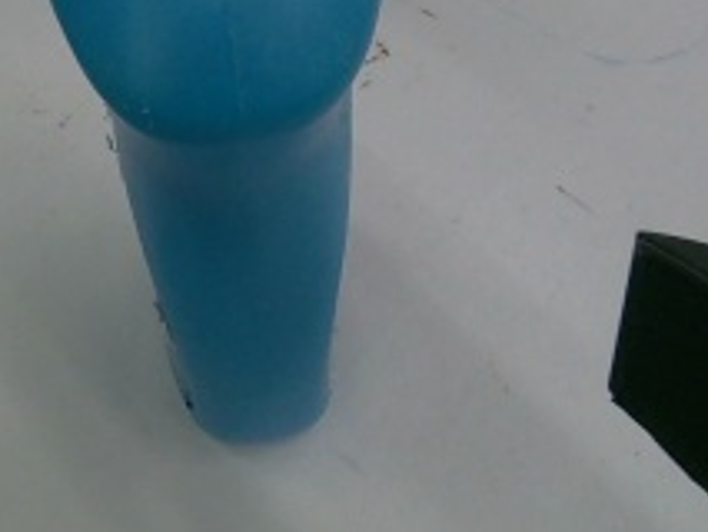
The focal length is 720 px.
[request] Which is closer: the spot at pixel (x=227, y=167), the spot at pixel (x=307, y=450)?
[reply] the spot at pixel (x=227, y=167)
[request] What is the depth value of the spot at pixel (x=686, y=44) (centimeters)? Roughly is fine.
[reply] roughly 31 centimetres
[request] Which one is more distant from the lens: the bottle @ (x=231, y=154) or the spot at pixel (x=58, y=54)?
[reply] the spot at pixel (x=58, y=54)
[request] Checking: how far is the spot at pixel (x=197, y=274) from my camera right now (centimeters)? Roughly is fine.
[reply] roughly 13 centimetres
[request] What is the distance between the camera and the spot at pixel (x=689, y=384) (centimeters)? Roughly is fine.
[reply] roughly 9 centimetres
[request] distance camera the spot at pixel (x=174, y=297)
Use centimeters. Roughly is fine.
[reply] roughly 14 centimetres
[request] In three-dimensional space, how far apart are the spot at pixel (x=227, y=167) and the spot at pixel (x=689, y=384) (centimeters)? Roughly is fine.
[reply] roughly 6 centimetres
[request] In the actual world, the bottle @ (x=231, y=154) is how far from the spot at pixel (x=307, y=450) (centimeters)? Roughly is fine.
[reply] roughly 14 centimetres
